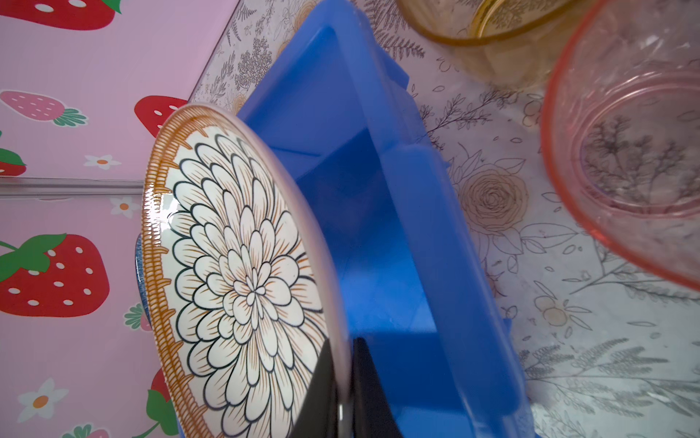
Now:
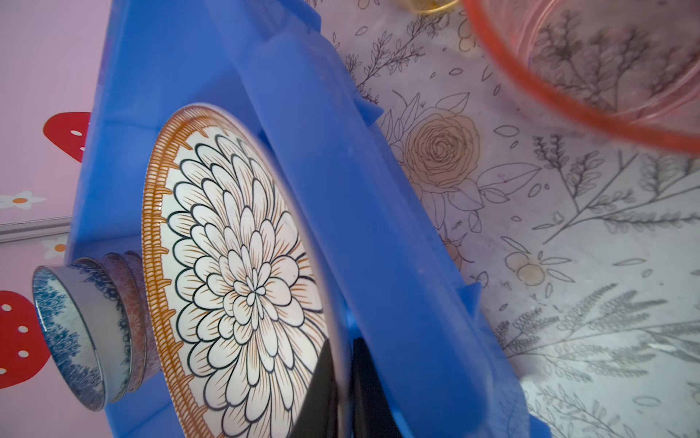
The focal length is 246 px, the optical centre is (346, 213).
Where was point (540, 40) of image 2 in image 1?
[593, 133]
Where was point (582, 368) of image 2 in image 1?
[588, 401]
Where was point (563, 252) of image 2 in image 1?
[586, 304]
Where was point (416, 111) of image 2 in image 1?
[476, 164]
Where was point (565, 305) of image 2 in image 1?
[580, 347]
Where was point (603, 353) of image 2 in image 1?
[608, 393]
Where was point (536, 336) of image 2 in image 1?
[551, 367]
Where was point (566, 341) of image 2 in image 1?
[577, 377]
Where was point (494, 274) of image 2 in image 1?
[522, 310]
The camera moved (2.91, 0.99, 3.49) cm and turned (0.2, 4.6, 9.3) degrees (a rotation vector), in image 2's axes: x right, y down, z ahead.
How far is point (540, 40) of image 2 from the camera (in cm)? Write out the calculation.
Same point in image 1: (593, 133)
Lens distortion: small, but non-square pixels can throw off triangulation
Depth ≈ 10.5 cm
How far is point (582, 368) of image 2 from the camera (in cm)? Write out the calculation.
Same point in image 1: (588, 401)
Lens distortion: small, but non-square pixels can throw off triangulation
Depth ≈ 11.4 cm
